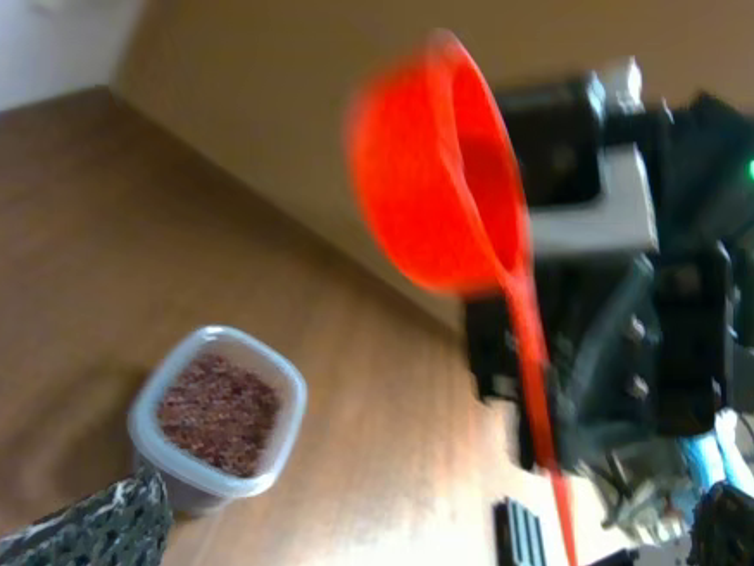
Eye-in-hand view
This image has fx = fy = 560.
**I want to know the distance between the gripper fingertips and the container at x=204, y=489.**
It's 359 millimetres.

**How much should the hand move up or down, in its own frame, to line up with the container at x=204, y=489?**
It's 217 millimetres down.

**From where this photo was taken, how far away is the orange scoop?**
Estimated at 124 millimetres.

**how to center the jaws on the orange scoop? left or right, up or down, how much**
2 millimetres left and 50 millimetres up.

